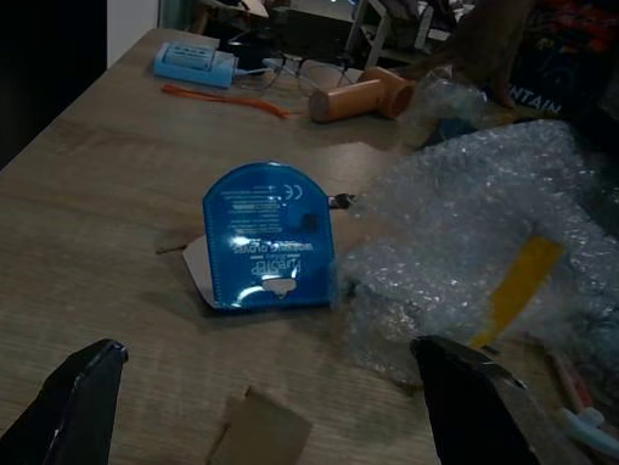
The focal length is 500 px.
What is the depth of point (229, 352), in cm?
23.1
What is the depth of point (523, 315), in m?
0.25
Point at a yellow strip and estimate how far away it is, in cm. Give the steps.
Pixel: (516, 274)
Opposite edges: (499, 284), (528, 302)
Size in pixels = sqrt((528 - 499)**2 + (302 - 284)**2) = 34 px
Actual size ~ 1.6 cm
Distance from the camera = focal length * actual size / size in pixels = 500 * 1.6 / 34 = 23.5 cm
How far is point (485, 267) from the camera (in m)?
0.25
